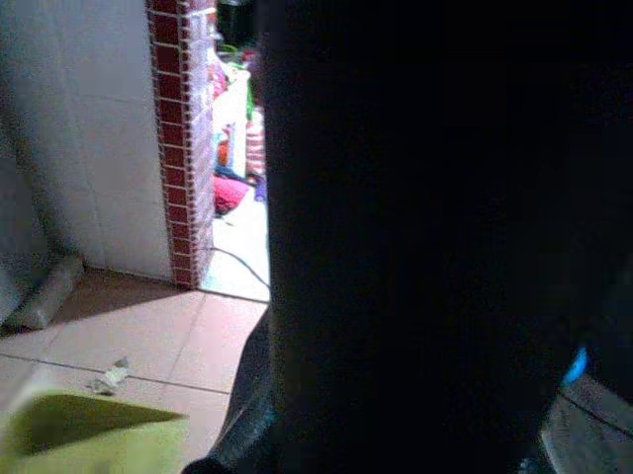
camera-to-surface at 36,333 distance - 37 inches
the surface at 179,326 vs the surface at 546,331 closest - The surface at 546,331
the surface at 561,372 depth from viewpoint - 3 inches
